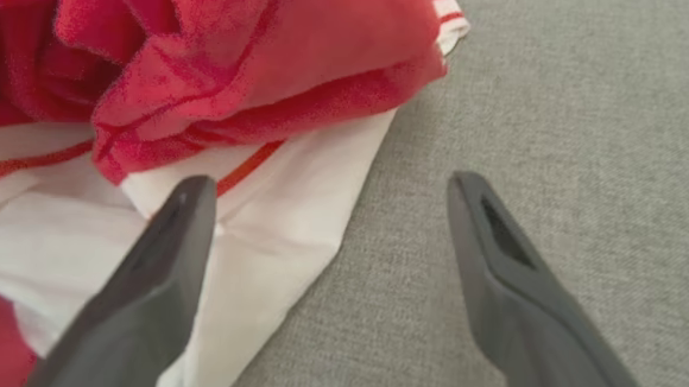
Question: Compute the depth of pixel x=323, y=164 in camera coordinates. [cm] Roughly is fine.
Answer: The camera is 17 centimeters from pixel x=323, y=164.

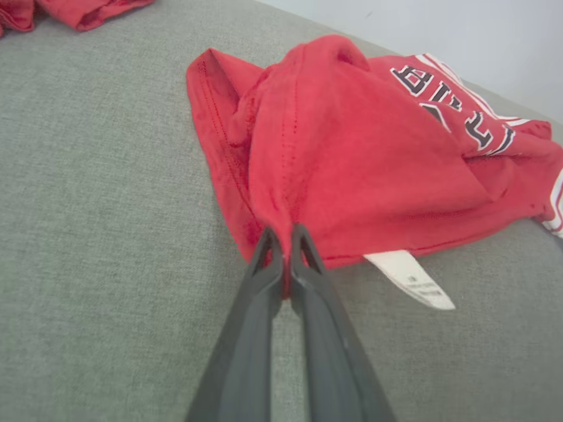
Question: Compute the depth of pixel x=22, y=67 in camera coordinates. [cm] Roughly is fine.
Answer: The camera is 16 centimeters from pixel x=22, y=67.

